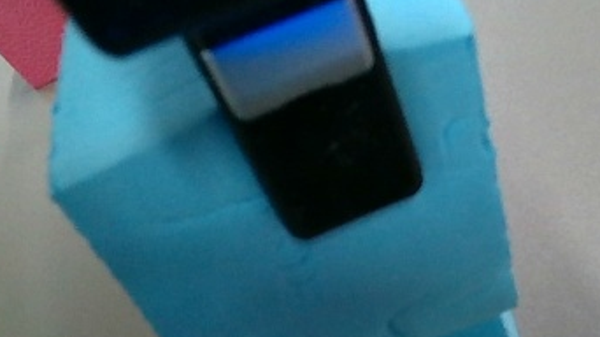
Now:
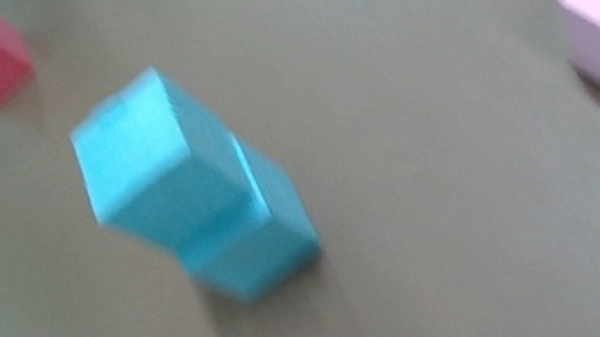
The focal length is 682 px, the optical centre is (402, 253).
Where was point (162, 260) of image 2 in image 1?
out of view
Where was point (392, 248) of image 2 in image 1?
out of view
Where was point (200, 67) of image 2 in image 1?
hidden
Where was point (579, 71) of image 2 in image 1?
out of view
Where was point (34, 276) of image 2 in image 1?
out of view
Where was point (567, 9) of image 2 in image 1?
out of view
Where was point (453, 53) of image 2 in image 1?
out of view
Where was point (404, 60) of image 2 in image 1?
out of view
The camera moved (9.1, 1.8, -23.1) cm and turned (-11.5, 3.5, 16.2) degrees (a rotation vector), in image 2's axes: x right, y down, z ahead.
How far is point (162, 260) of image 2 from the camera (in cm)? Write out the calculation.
Same point in image 1: out of view, so can't triangulate
Depth ≈ 47.8 cm
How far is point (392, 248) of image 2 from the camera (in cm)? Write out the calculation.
Same point in image 1: out of view, so can't triangulate
Depth ≈ 40.6 cm
